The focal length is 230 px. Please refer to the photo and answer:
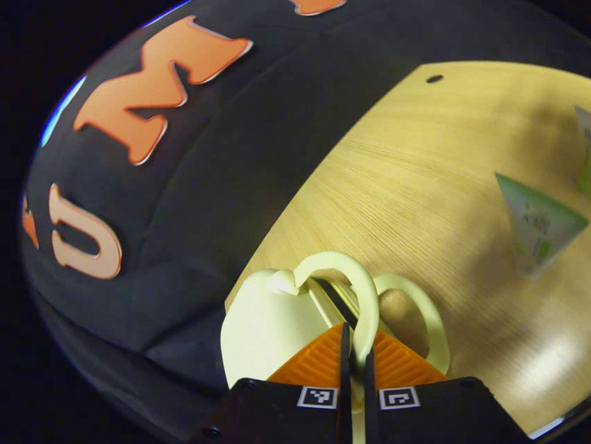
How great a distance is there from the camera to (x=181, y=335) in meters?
0.748

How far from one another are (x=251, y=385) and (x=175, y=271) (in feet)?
2.316

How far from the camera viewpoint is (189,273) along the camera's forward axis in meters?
0.665

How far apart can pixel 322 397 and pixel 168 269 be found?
2.372ft

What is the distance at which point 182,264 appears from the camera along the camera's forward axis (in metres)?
0.638

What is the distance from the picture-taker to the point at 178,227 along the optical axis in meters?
0.573

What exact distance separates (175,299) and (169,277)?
0.122 metres

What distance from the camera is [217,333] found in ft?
2.678

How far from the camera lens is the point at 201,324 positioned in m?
0.777

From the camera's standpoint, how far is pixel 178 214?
55.5cm

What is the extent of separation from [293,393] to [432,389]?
0.045 m

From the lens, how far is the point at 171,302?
26.99 inches

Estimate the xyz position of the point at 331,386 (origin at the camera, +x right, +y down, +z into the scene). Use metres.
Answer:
(0.008, 0.066, 0.058)

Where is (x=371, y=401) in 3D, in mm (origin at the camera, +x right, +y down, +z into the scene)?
(19, 64, 46)

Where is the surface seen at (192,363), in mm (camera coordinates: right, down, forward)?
(-536, 697, 755)

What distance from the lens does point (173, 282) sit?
0.653m
